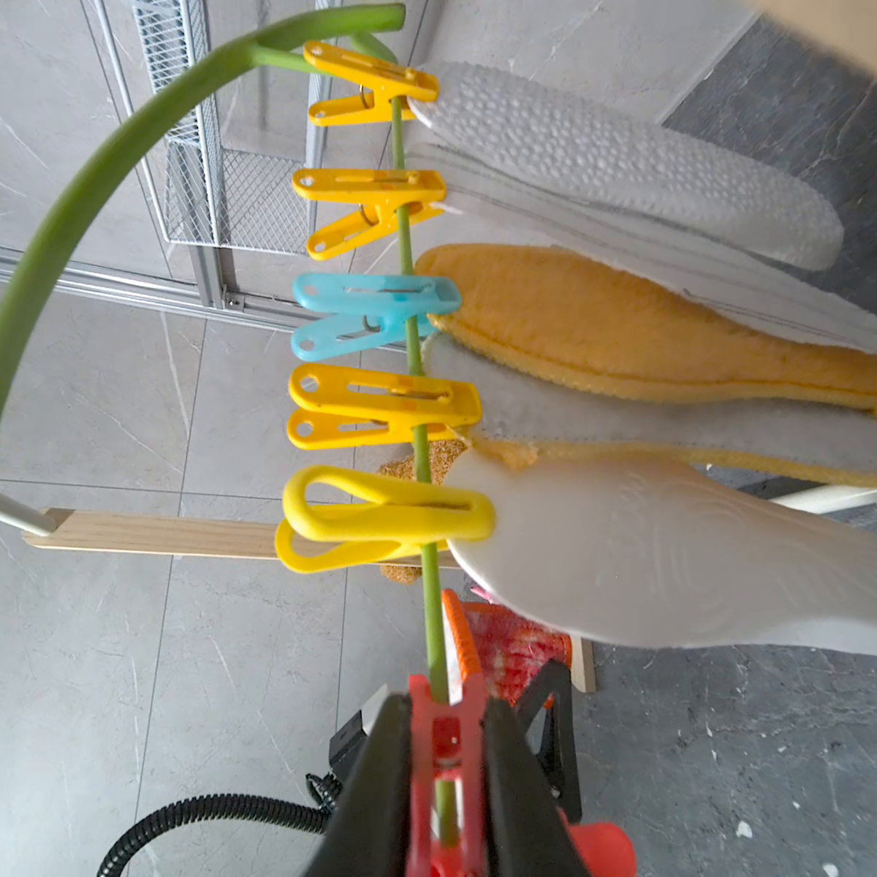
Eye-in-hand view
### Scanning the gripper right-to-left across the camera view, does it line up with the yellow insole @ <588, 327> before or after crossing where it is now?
before

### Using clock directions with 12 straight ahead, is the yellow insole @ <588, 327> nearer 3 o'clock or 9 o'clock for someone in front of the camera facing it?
9 o'clock

